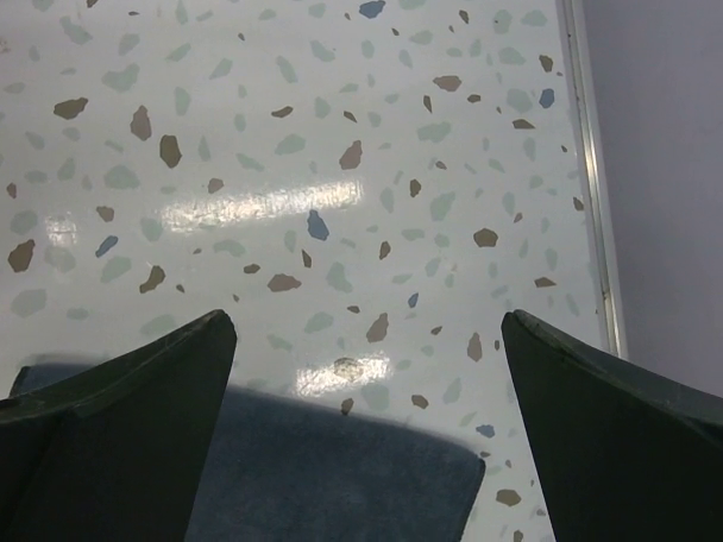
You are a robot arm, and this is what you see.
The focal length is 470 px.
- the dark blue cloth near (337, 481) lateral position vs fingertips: left 21 mm
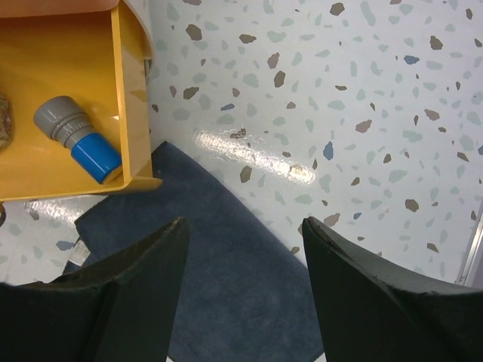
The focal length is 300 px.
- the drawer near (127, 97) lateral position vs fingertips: left 73 mm
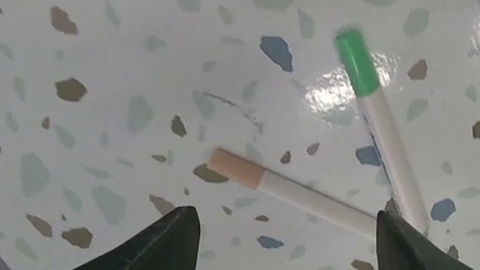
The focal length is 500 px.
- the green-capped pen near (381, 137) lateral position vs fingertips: right 44 mm
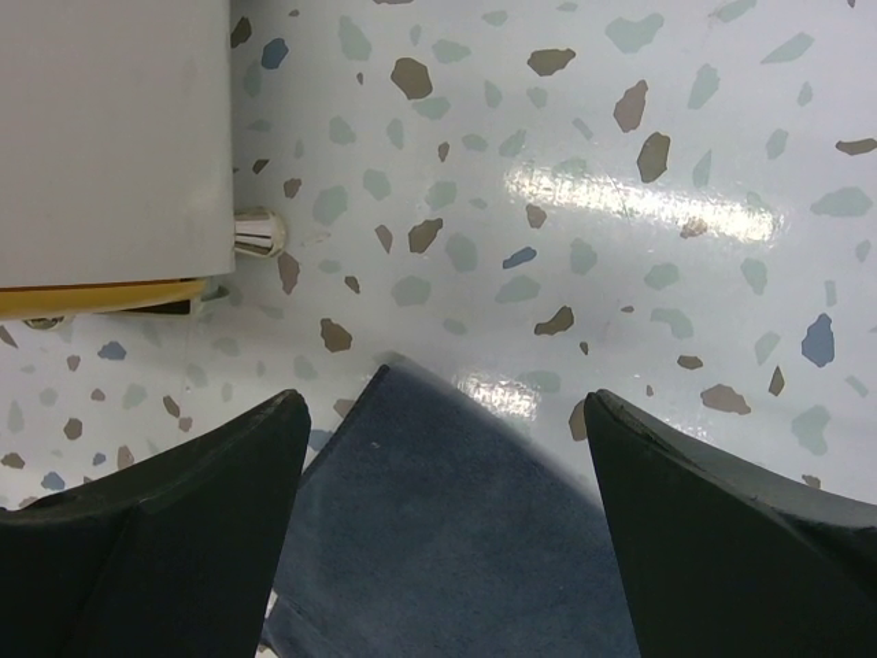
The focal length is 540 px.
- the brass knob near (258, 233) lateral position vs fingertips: left 90 mm
